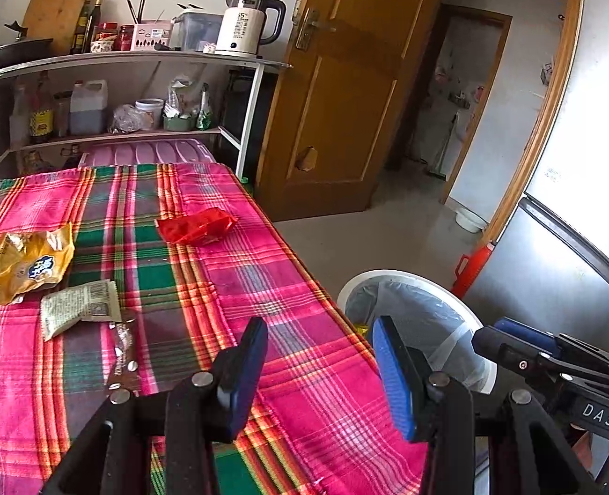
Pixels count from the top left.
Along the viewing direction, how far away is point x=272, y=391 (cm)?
18.9 cm

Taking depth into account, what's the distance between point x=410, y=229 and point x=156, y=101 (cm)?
162.0 cm

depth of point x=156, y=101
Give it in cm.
99.7 cm

